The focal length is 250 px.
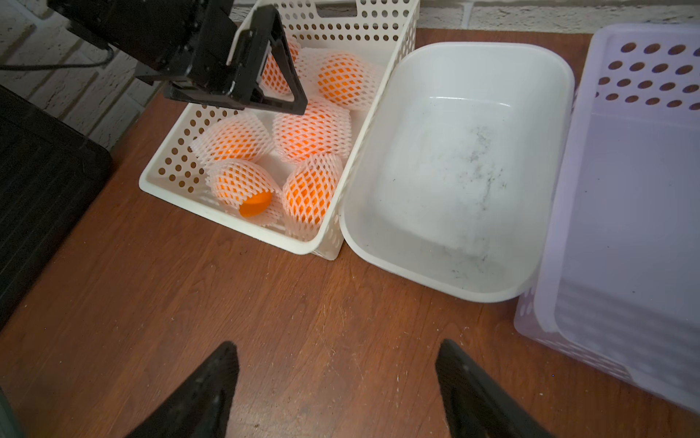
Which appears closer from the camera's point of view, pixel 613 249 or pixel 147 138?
pixel 613 249

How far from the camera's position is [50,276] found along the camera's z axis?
38.9cm

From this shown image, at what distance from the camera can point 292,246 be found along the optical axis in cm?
20.6

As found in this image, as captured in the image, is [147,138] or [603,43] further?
[147,138]

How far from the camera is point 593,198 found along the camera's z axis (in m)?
0.231

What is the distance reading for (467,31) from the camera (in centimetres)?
37.2

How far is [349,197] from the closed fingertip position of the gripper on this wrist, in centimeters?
15.2

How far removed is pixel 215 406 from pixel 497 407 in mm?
83

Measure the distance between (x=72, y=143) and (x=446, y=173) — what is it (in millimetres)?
566

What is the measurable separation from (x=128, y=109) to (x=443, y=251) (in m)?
0.681

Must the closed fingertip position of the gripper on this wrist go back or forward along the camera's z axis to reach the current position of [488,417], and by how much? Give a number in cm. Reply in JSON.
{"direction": "back", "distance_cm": 3.0}

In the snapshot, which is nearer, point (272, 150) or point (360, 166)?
point (360, 166)

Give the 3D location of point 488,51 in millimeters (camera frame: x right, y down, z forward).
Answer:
(160, -162, 260)

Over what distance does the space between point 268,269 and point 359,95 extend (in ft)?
0.790

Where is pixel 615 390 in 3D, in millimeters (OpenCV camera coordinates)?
(208, 122, 184)

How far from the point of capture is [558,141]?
0.196m

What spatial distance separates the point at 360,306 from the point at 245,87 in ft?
0.695

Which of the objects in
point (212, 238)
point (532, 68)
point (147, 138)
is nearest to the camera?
point (532, 68)

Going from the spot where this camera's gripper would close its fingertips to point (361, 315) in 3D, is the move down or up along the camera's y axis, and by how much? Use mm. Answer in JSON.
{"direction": "down", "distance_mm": 44}

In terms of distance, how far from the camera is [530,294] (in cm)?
16.8

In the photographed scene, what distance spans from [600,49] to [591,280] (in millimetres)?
179

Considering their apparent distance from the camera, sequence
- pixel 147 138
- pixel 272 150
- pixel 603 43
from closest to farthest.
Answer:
pixel 603 43 < pixel 272 150 < pixel 147 138

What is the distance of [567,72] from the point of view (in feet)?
0.711

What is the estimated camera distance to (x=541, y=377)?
0.644ft

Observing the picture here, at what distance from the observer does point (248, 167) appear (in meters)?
0.295

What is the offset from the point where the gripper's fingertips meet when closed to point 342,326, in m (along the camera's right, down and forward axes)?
(0.004, 0.055, 0.156)

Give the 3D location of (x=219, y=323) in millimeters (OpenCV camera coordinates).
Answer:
(-139, 118, 289)
